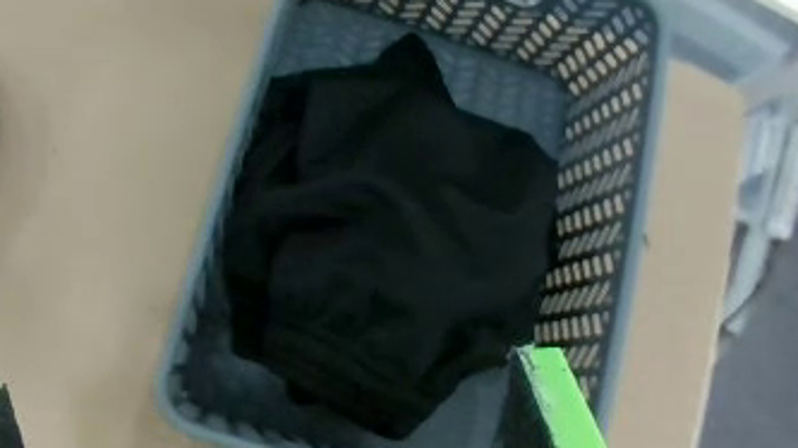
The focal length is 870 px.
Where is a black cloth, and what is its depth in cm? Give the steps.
Position in the image: (389, 219)
Edge pixels: (235, 197), (545, 270)
Size in pixels = √((545 - 235)² + (270 - 197)²) = 318 px
True size ≈ 16.2 cm
Depth = focal length · true size / size in pixels = 870 · 16.2 / 318 = 44.3 cm
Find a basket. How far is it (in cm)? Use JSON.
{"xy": [549, 51], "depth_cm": 55.8}
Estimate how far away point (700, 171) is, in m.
0.592
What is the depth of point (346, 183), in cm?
40.8
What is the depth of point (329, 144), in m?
0.443
